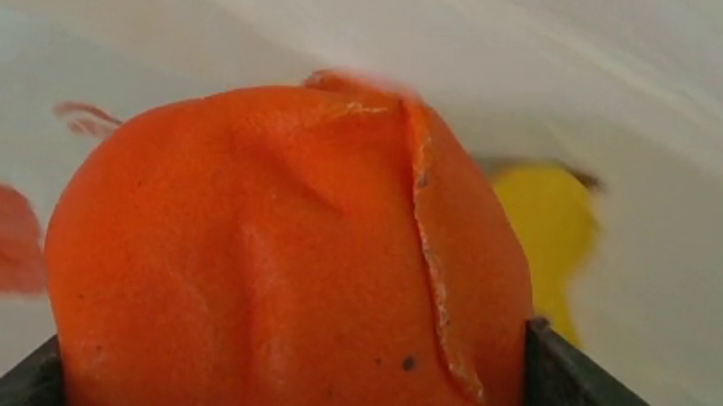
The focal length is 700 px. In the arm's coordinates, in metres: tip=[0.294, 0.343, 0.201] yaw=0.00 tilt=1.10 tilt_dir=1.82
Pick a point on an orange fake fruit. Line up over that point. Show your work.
Orange fake fruit: pixel (284, 303)
Spot straight below the gripper: (304, 362)
Error right in the image ≈ 0.007 m (measured in the arm's xy plane; from this camera angle, the point appears left of the landing spot)
Error up in the image ≈ 0.001 m
Image right, in the arm's axes = (cos(yaw), sin(yaw)) = (cos(0.00), sin(0.00)) = (1.000, 0.000)
Image up, in the arm's axes = (-sin(yaw), cos(yaw)) = (0.000, 1.000)
Move = error right * image right + error up * image up = 0.007 * (1.000, 0.000) + 0.001 * (0.000, 1.000) = (0.007, 0.001) m
Goal = tip + move = (0.294, 0.343) + (0.007, 0.001) = (0.301, 0.344) m
Length of the move = sqrt(0.007^2 + 0.001^2) = 0.007 m
Lined up already (within 0.02 m)? 0.007 < 0.02, so yes
